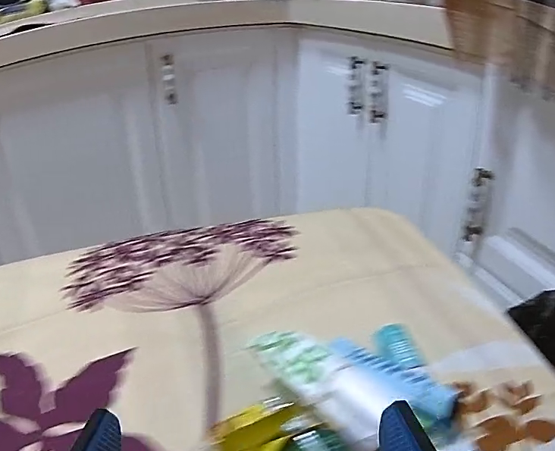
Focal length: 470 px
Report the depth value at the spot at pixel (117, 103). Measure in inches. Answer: 38.1 inches
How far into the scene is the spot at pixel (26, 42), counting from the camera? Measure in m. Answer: 0.801 metres
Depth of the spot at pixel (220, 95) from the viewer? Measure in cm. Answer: 106.4 centimetres
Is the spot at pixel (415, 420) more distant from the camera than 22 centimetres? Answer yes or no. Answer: No
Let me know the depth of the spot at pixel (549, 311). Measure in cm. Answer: 39.7 centimetres
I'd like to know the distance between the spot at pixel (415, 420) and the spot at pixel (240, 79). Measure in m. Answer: 1.049 metres
